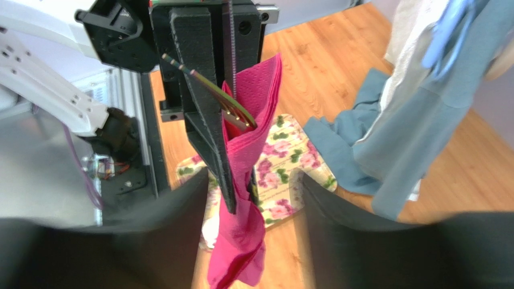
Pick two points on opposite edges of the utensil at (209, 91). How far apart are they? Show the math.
True size ≈ 5.5 cm
Endpoints: (179, 63), (249, 127)
Size in the image = √((249 − 179)² + (127 − 63)²) = 95 px
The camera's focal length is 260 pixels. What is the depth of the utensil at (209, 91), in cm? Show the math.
Distance = focal length × true size / size in the image = 260 × 5.5 / 95 = 15.1 cm
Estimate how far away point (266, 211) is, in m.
0.523
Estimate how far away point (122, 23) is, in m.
0.242
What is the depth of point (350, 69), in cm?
68.1
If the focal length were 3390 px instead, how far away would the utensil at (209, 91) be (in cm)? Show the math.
Distance = focal length × true size / size in the image = 3390 × 5.5 / 95 = 196.3 cm
